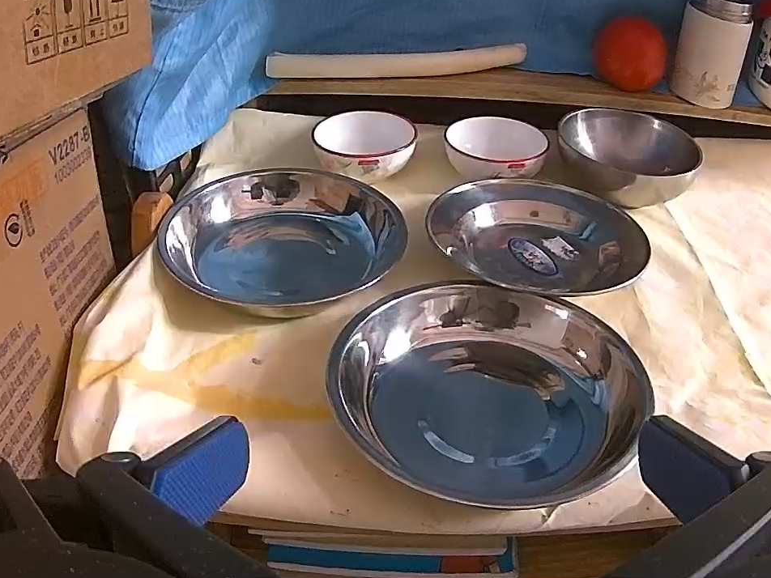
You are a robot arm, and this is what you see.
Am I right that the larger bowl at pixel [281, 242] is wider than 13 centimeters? Yes.
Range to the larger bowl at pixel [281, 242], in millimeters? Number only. 421
